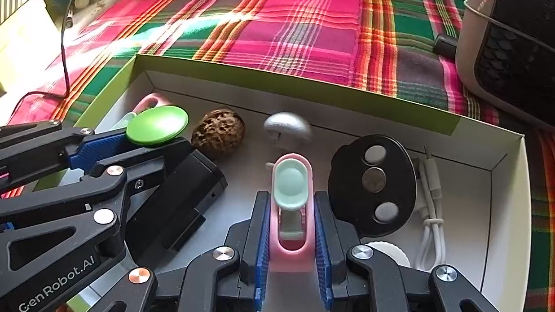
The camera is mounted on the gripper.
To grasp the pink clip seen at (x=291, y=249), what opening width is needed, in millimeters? My estimate is 17 millimeters.
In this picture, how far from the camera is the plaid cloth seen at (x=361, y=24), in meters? The camera is 0.222 meters from the plaid cloth seen at (x=361, y=24).
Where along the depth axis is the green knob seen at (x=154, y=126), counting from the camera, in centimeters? Somewhere near 12.5 centimeters.
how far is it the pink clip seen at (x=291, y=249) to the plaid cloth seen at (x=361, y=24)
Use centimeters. Just about 19.4 centimeters.
